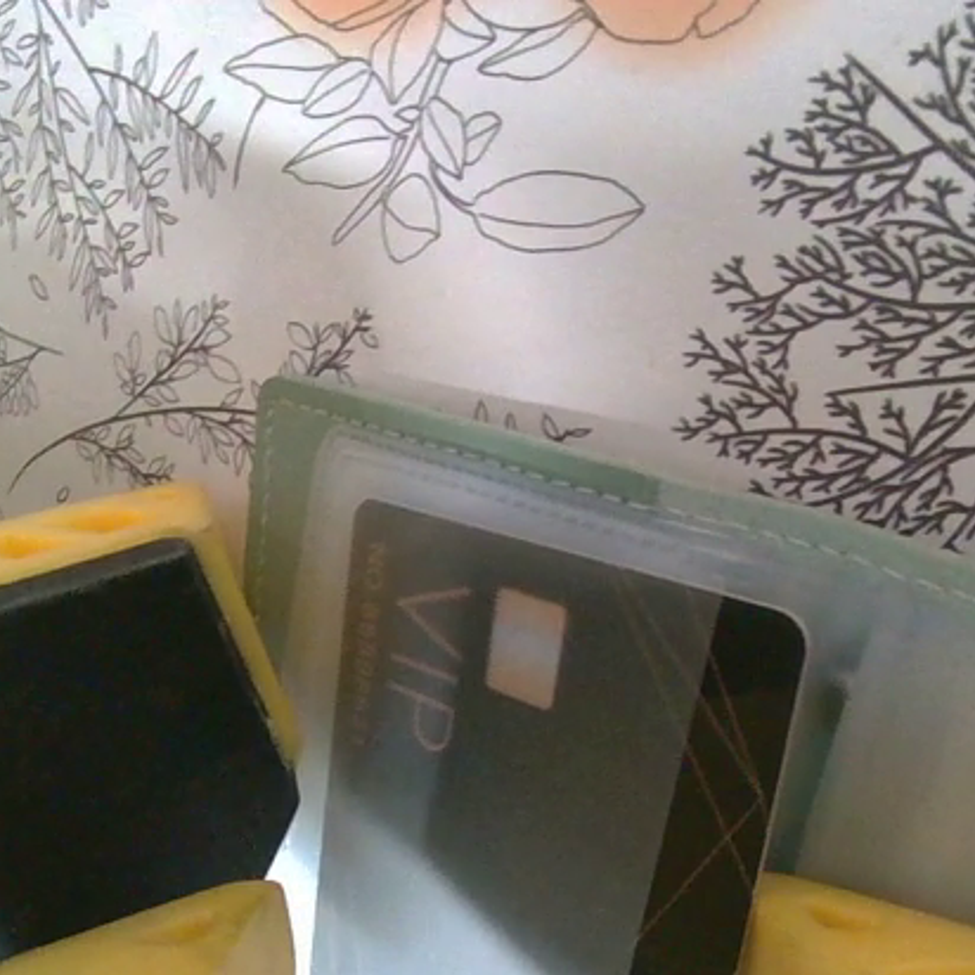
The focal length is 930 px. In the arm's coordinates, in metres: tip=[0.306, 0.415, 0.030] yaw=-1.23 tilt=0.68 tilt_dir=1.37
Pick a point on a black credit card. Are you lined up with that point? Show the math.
Black credit card: pixel (564, 722)
Spot straight below the gripper: (560, 883)
Offset right in the image ≈ 0.001 m
Offset up in the image ≈ 0.018 m
Image right, in the arm's axes = (cos(yaw), sin(yaw)) = (cos(-1.23), sin(-1.23)) = (0.334, -0.942)
Image up, in the arm's axes = (-sin(yaw), cos(yaw)) = (0.942, 0.334)
Move = offset right × image right + offset up × image up = 0.001 × (0.334, -0.942) + 0.018 × (0.942, 0.334) = (0.017, 0.005) m
New position = tip + move = (0.306, 0.415) + (0.017, 0.005) = (0.323, 0.420) m
Distance to move = √(0.017² + 0.005²) = 0.018 m
Lined up (within 0.02 m)? 0.018 < 0.02, so yes
